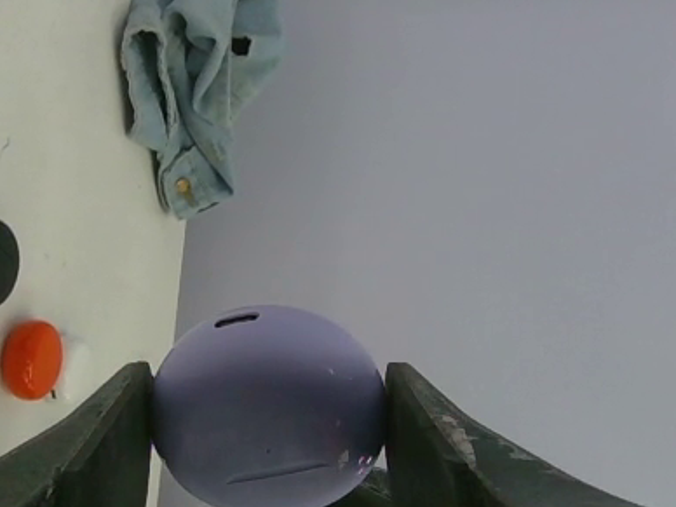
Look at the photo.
Which is closer: the spot at pixel 262,14, the spot at pixel 304,141?
Measured from the camera, the closer of the spot at pixel 262,14 and the spot at pixel 304,141 is the spot at pixel 262,14.
I'd like the distance from the camera to the spot at pixel 600,196. Report lengths in centimeters.
Measured from the camera, the spot at pixel 600,196 is 77.7 cm away.
Say the depth of the spot at pixel 258,25. Report lengths in centimeters.
The camera depth at the spot at pixel 258,25 is 62.7 cm.
Checking: how far is the spot at pixel 152,305 from my camera right now (centimeters)?
The camera sees the spot at pixel 152,305 at a depth of 63.9 cm.
how far away is the spot at pixel 262,14 from the spot at pixel 453,154
Report lengths in centimeters.
The real-world distance between the spot at pixel 453,154 and the spot at pixel 262,14 is approximately 28.1 cm.
Could you tell me how far apart the spot at pixel 77,180 and the spot at pixel 600,196 really are (centimeters)?
As the crow flies, the spot at pixel 77,180 to the spot at pixel 600,196 is 56.3 cm.
In this picture, how far from the camera is the spot at pixel 77,180 (centimeters)?
Measured from the camera, the spot at pixel 77,180 is 46.6 cm away.
